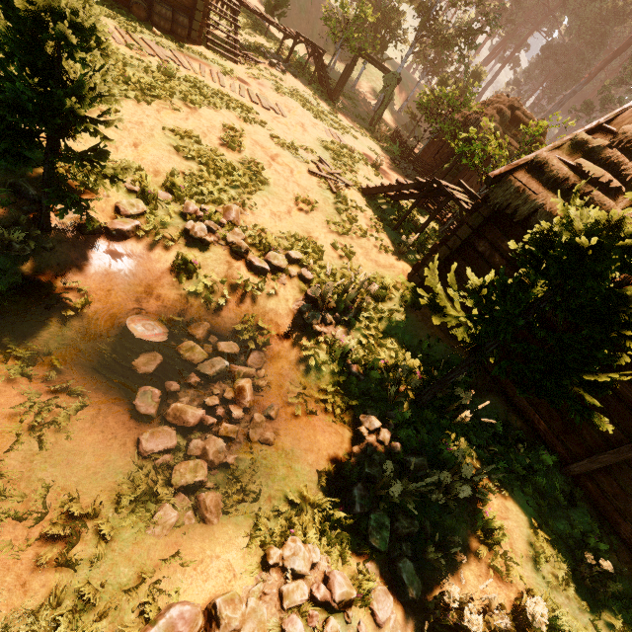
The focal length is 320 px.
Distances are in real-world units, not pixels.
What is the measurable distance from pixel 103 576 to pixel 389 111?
142 feet

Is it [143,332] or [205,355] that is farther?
[205,355]

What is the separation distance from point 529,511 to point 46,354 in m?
9.29

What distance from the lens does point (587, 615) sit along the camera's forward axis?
528 cm

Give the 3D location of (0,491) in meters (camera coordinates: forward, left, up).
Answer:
(3.72, 3.71, -2.06)

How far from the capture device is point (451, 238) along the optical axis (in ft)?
28.0

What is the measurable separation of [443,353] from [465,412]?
1653mm

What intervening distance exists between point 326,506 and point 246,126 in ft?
39.2

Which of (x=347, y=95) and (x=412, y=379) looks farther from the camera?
(x=347, y=95)

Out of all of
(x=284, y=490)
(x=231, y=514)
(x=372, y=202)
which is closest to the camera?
(x=231, y=514)

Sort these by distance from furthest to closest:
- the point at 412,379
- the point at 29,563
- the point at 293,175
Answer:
the point at 293,175 > the point at 412,379 > the point at 29,563

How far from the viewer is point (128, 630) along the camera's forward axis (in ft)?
11.0

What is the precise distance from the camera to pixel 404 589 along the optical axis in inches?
185

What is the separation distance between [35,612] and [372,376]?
19.3ft

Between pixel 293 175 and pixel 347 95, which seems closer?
pixel 293 175

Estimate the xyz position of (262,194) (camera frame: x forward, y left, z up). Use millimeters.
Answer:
(9539, 1625, 3681)

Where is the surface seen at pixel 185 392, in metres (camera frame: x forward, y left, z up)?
(5.70, 2.36, -1.38)

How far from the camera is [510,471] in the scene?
6727 mm

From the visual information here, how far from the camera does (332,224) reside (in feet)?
33.4

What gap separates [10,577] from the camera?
3322mm

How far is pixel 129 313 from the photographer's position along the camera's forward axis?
6.07 m

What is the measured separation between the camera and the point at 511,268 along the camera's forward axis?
25.3 ft

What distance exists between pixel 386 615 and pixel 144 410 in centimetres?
463
